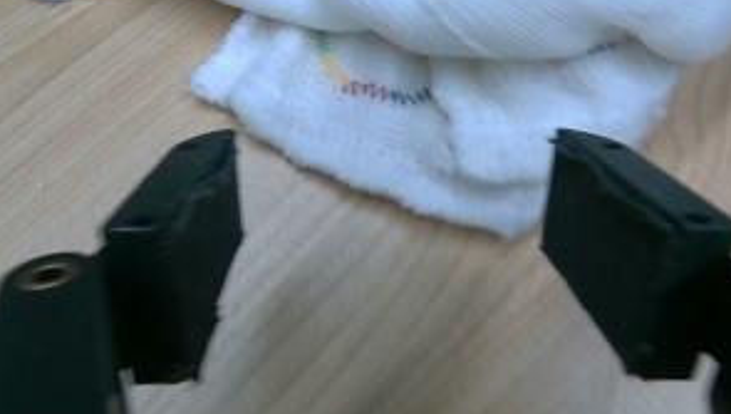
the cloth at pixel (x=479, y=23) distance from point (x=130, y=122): 9 centimeters
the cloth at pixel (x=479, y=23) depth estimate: 12 centimeters
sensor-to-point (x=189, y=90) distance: 15 centimeters
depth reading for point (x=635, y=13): 12 centimeters
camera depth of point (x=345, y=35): 14 centimeters
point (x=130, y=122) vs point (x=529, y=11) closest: Point (x=529, y=11)
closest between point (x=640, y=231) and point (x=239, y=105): Point (x=640, y=231)
